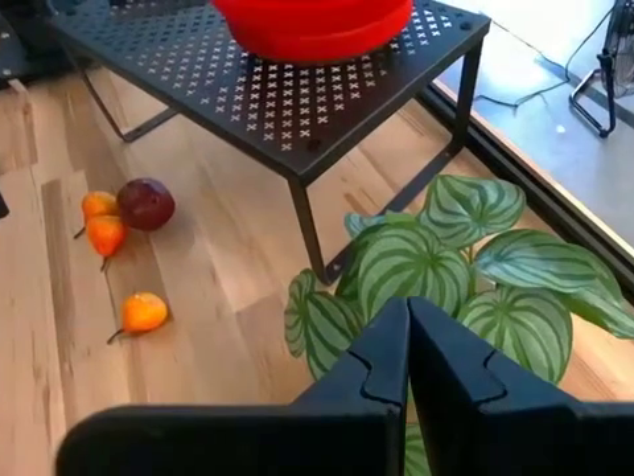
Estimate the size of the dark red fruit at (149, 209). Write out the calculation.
True span ≈ 4.7 cm
Edges: (125, 185), (164, 224)
Apparent span = sqrt((164 - 125)^2 + (224 - 185)^2) = 55 px
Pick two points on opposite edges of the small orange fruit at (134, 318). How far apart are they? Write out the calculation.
True span ≈ 2.8 cm
Edges: (129, 298), (139, 332)
Apparent span = sqrt((139 - 129)^2 + (332 - 298)^2) = 35 px
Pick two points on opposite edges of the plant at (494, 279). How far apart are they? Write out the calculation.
True span ≈ 18.0 cm
Edges: (299, 276), (615, 281)
Apparent span = sqrt((615 - 299)^2 + (281 - 276)^2) = 316 px
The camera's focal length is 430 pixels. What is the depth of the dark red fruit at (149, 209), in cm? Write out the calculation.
Depth = focal length * true span / apparent span = 430 * 4.7 / 55 = 36.7 cm
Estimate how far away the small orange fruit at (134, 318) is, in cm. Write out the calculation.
Depth = focal length * true span / apparent span = 430 * 2.8 / 35 = 34.4 cm
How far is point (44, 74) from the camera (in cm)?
55.1
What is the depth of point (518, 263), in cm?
20.0
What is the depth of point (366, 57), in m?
0.31
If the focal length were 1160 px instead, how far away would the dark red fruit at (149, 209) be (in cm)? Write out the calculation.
Depth = focal length * true span / apparent span = 1160 * 4.7 / 55 = 99.1 cm
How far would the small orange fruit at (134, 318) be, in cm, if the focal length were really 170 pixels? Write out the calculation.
Depth = focal length * true span / apparent span = 170 * 2.8 / 35 = 13.6 cm
